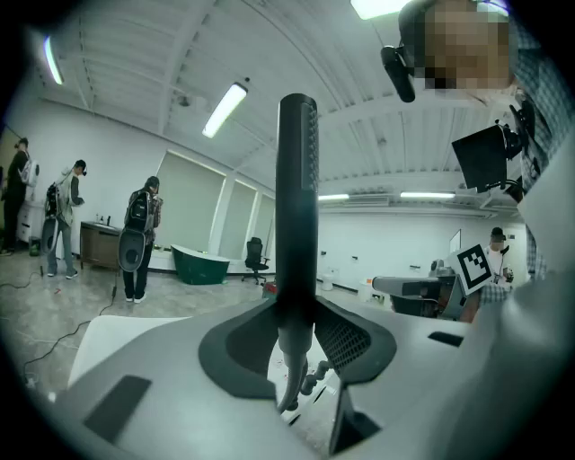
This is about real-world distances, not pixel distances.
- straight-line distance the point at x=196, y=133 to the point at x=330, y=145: 2.65 metres.
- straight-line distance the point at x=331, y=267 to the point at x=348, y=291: 0.96 metres.
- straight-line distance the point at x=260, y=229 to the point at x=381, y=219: 3.72 metres.
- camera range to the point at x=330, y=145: 2.20 metres.
